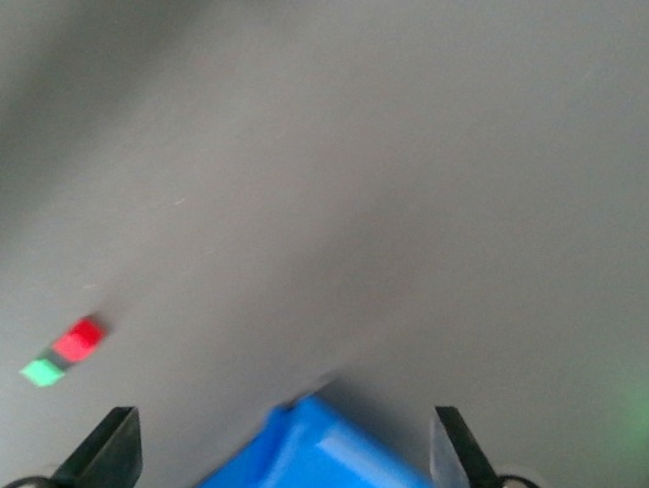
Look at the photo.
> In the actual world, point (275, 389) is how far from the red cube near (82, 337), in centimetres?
26.5 centimetres
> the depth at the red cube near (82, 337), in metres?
0.638 metres
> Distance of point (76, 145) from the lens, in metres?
0.544 metres
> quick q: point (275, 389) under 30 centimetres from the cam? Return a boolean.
false
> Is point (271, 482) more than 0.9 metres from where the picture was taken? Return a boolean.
false
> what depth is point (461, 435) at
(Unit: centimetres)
12.9 centimetres
